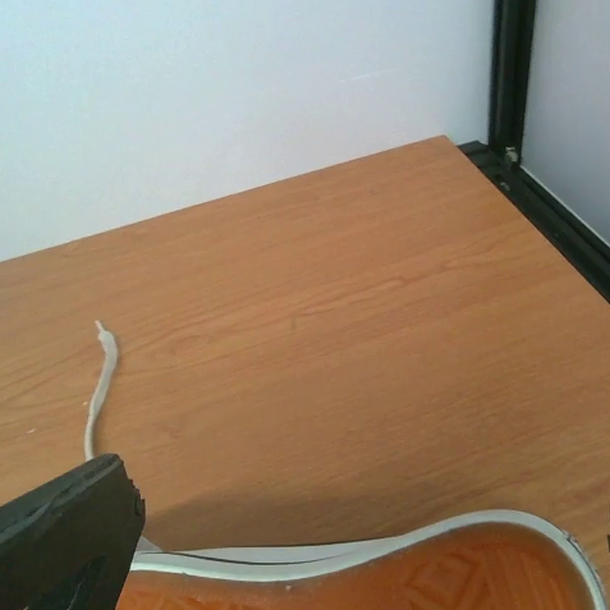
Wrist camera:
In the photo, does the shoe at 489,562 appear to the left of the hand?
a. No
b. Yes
a
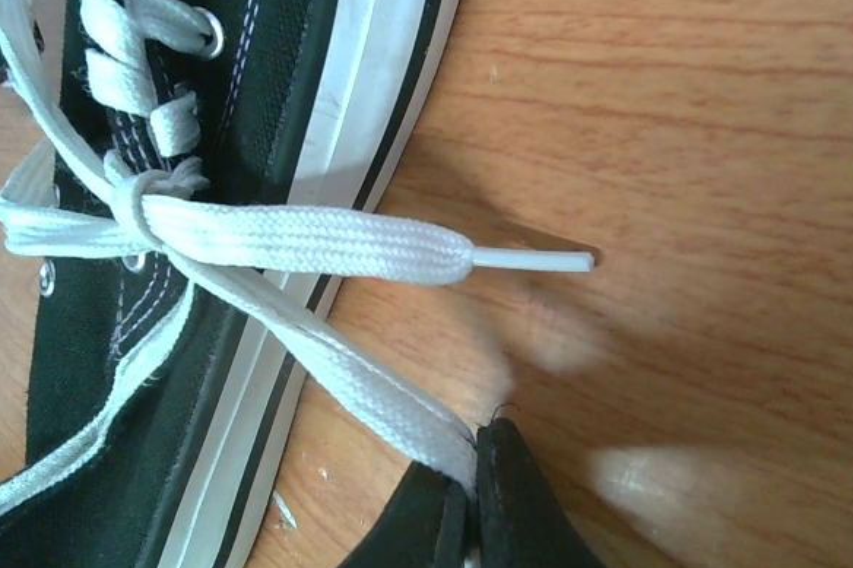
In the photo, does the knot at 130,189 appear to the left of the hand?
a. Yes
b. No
a
